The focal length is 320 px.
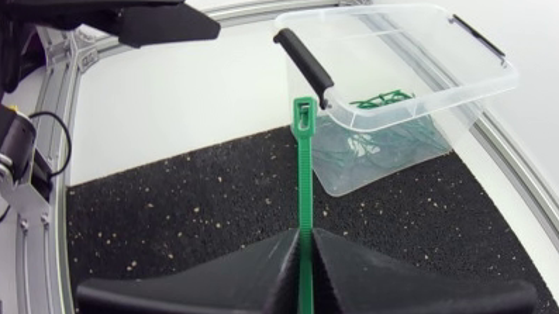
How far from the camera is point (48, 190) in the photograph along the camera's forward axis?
14.13 inches

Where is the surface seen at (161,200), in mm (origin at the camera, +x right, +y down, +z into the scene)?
(-155, 57, 397)

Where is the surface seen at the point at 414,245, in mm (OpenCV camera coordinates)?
(168, 113, 366)

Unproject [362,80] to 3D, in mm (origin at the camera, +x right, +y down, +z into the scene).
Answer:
(129, -119, 479)

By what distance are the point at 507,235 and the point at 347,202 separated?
25.0 cm

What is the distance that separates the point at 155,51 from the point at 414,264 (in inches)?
24.49

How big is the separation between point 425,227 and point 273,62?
0.41 metres

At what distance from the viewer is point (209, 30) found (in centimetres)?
19.7

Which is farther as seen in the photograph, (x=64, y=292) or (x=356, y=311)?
(x=64, y=292)

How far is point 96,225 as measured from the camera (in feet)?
1.21

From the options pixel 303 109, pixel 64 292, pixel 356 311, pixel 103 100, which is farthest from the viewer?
pixel 103 100

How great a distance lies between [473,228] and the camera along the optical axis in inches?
14.89

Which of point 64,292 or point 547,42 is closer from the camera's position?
point 64,292

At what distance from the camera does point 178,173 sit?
42.4cm

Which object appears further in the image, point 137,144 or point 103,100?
point 103,100

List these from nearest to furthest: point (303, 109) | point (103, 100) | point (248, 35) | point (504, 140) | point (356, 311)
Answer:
1. point (356, 311)
2. point (303, 109)
3. point (504, 140)
4. point (103, 100)
5. point (248, 35)

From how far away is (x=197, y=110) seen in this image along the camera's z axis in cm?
51.5

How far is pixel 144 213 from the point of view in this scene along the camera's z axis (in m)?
0.38

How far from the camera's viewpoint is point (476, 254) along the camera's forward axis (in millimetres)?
354

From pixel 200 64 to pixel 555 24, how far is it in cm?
63.0

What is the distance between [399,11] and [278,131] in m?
0.25

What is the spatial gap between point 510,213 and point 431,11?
342mm

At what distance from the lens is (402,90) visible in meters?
0.52
